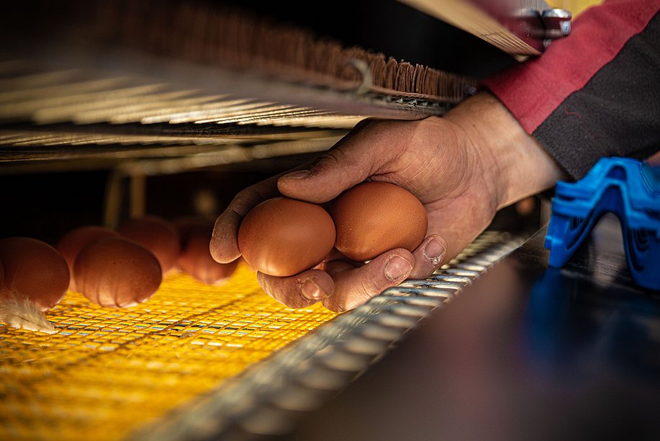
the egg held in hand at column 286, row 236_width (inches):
1.7
